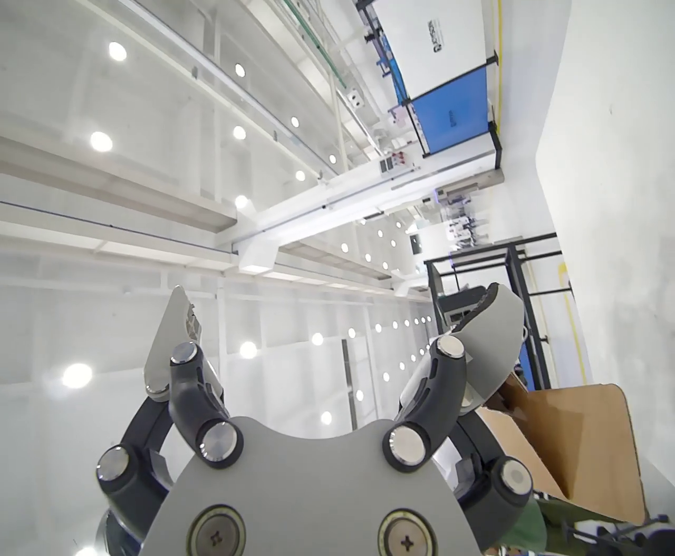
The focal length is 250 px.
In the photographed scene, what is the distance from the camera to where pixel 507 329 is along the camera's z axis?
89 millimetres

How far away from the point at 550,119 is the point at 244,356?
4.048 m

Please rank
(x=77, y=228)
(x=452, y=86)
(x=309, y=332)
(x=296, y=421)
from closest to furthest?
(x=77, y=228), (x=452, y=86), (x=296, y=421), (x=309, y=332)

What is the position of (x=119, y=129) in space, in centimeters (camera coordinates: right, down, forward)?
(-248.5, -172.8, 296.1)

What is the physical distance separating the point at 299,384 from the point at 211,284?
2227 millimetres

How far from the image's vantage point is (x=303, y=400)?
4.316m

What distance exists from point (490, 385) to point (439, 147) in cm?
450.7

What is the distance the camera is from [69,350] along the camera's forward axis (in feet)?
8.406

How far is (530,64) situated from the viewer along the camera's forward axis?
6.067 ft

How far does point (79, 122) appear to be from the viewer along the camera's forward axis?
8.725ft

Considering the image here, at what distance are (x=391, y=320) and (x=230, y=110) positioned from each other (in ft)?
18.889

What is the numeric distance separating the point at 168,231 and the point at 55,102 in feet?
5.938

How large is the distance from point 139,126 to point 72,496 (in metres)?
4.228

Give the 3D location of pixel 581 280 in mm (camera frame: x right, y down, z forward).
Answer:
(523, 20, 473)

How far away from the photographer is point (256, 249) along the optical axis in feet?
13.201

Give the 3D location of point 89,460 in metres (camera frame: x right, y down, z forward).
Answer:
(-2.399, 1.957, 2.407)

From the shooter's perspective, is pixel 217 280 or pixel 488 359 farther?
pixel 217 280

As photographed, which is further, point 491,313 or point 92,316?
point 92,316

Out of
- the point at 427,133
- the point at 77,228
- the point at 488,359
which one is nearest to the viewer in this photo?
the point at 488,359

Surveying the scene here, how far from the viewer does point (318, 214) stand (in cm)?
400.9

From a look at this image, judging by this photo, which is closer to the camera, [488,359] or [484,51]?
[488,359]

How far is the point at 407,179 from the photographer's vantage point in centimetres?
374.1

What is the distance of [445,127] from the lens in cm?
347.9
